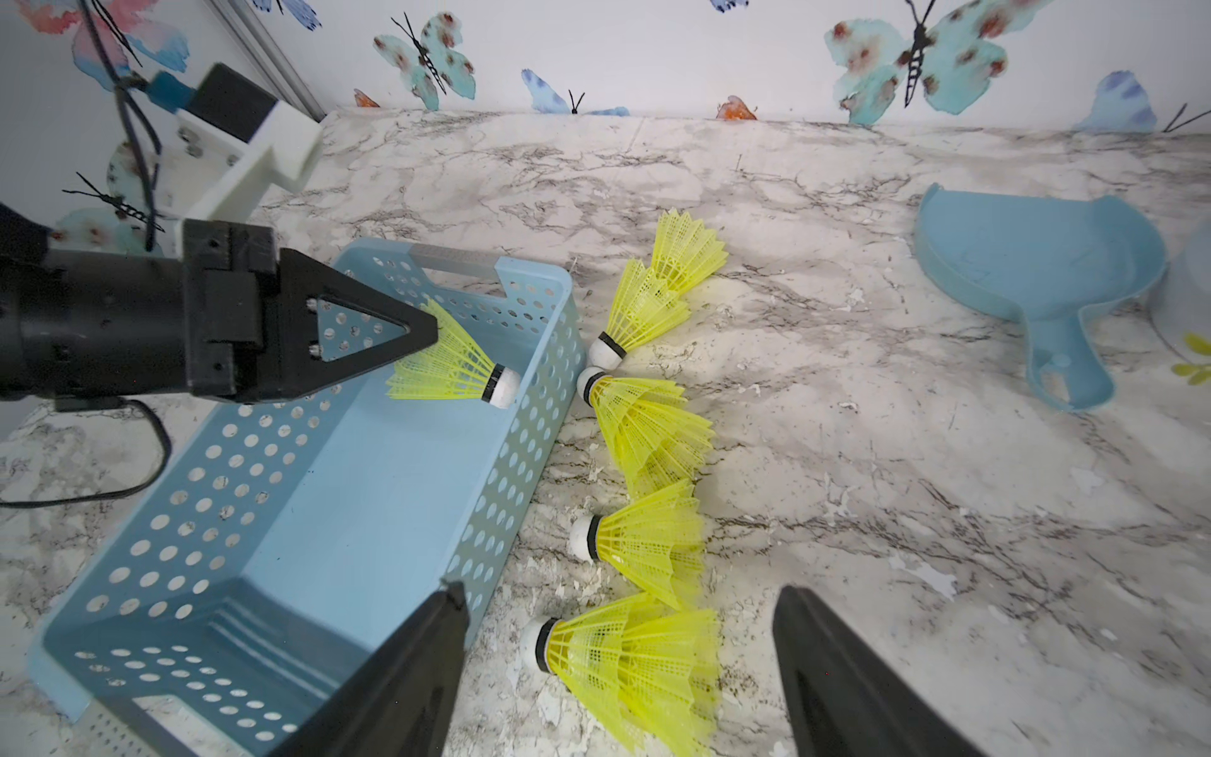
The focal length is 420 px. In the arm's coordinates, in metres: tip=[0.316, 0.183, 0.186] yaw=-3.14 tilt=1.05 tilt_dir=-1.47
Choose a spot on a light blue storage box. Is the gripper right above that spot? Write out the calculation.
Light blue storage box: at (523, 419)
Spot straight below the gripper: (656, 648)
Offset right in the image ≈ -0.073 m
Offset up in the image ≈ 0.109 m
Image right, in the arm's axes = (cos(yaw), sin(yaw)) = (cos(-3.14), sin(-3.14)) = (-1.000, -0.002)
Image up, in the arm's axes = (-sin(yaw), cos(yaw)) = (0.002, -1.000)
Move = offset right × image right + offset up × image up = -0.073 × (-1.000, -0.002) + 0.109 × (0.002, -1.000) = (0.073, -0.109) m
Target = tip + move = (0.316, 0.183) + (0.073, -0.109) = (0.389, 0.074) m
Distance to move = √(0.073² + (-0.109)²) = 0.131 m
Lined up (within 0.02 m)? 0.131 ≥ 0.02, so no
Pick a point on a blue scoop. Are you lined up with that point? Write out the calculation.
Blue scoop: at (1035, 262)
Spot straight below the gripper: (656, 648)
Offset right in the image ≈ 0.288 m
Offset up in the image ≈ 0.229 m
Image right, in the arm's axes = (cos(yaw), sin(yaw)) = (cos(-3.14), sin(-3.14)) = (-1.000, -0.002)
Image up, in the arm's axes = (-sin(yaw), cos(yaw)) = (0.002, -1.000)
Move = offset right × image right + offset up × image up = 0.288 × (-1.000, -0.002) + 0.229 × (0.002, -1.000) = (-0.288, -0.230) m
Target = tip + move = (0.316, 0.183) + (-0.288, -0.230) = (0.028, -0.047) m
Distance to move = √((-0.288)² + (-0.230)²) = 0.369 m
Lined up (within 0.02 m)? 0.369 ≥ 0.02, so no
